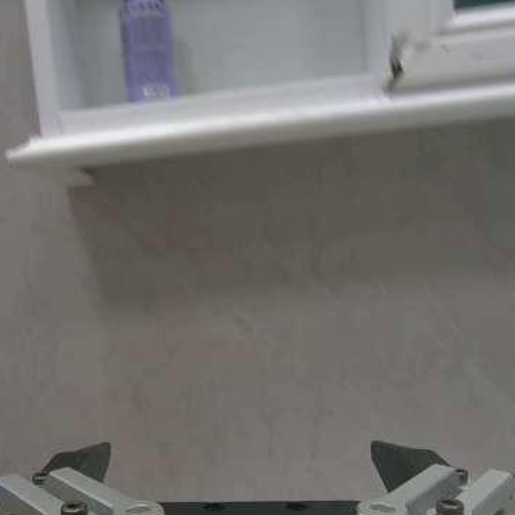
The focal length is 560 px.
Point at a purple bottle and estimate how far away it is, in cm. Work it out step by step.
Position in the image: (143, 13)
Edge pixels: (121, 39), (172, 33)
Size in the image = sqrt((172 - 121)^2 + (39 - 33)^2) = 51 px
Physical size ≈ 4.4 cm
Depth = focal length * physical size / size in the image = 560 * 4.4 / 51 = 48.3 cm
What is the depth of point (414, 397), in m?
0.543
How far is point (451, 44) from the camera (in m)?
0.417
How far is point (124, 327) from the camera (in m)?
0.554
